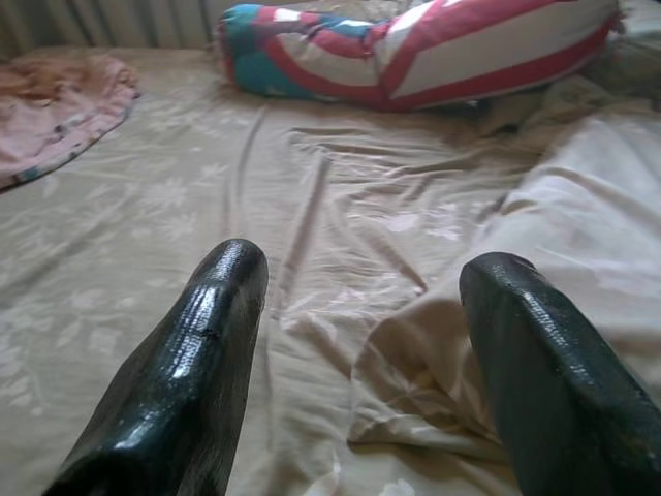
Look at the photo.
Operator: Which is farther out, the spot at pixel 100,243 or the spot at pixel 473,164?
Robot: The spot at pixel 473,164
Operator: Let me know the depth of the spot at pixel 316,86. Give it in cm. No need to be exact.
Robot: 95 cm
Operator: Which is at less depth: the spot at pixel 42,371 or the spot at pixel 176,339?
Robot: The spot at pixel 176,339
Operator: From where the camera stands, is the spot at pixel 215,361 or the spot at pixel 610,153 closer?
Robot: The spot at pixel 215,361
